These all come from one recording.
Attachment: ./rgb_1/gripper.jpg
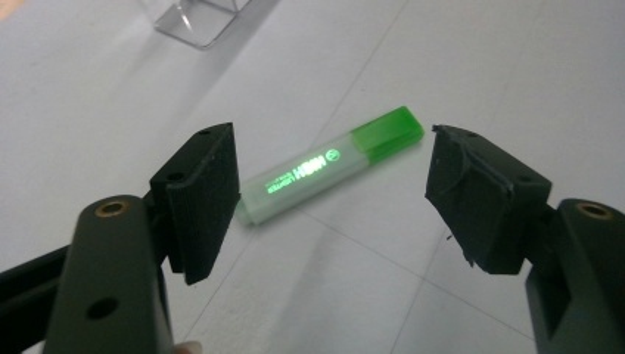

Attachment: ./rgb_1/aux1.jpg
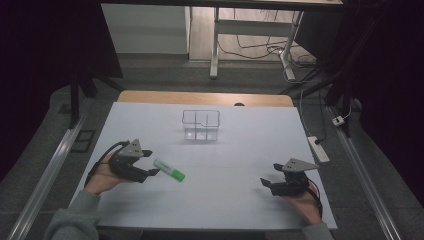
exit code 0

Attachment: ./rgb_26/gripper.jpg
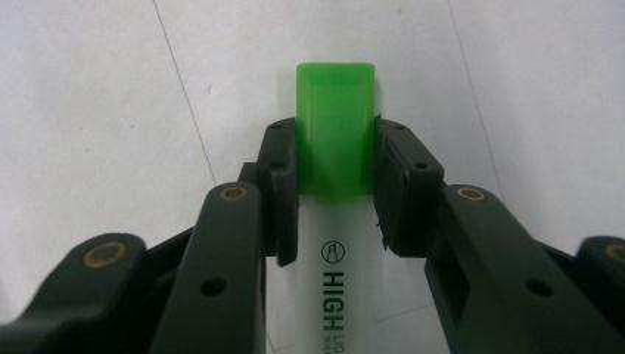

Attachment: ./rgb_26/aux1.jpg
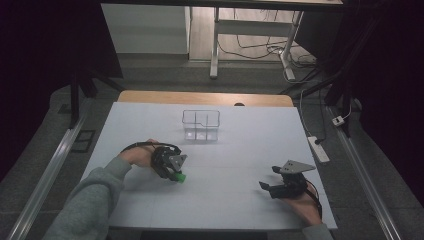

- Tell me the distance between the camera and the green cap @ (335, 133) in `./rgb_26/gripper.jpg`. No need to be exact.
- The depth is 0.09 metres.
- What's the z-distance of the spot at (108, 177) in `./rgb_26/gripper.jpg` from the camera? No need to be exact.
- It's roughly 0.11 metres from the lens.
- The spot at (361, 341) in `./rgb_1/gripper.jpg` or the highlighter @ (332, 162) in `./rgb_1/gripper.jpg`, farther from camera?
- That would be the highlighter @ (332, 162) in `./rgb_1/gripper.jpg`.
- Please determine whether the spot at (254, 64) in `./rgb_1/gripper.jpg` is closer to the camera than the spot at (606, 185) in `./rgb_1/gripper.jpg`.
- No
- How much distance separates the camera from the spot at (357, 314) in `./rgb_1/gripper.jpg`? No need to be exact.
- It's 0.16 metres away.
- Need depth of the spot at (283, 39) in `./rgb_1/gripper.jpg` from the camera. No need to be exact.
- Estimated at 0.25 metres.
